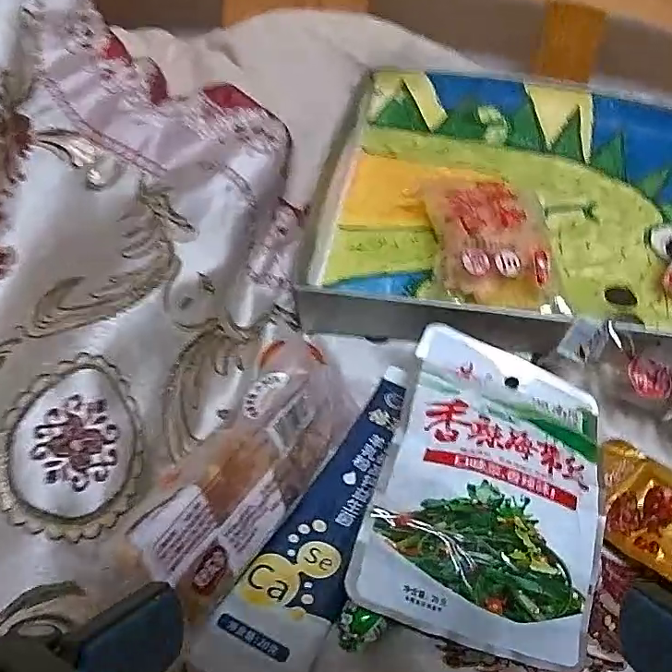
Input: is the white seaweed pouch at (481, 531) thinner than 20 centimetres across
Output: yes
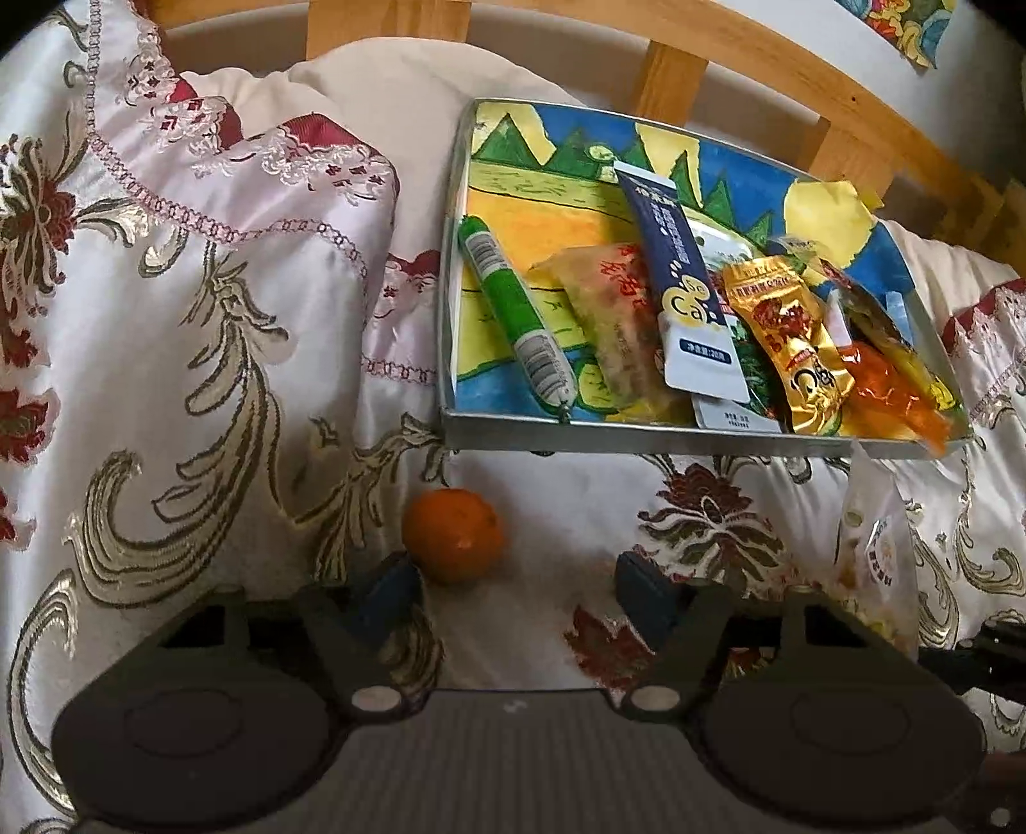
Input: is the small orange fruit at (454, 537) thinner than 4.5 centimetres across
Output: yes
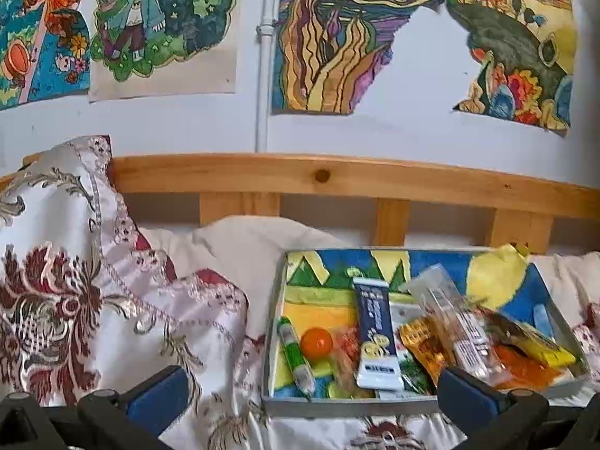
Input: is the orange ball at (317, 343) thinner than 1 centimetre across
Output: no
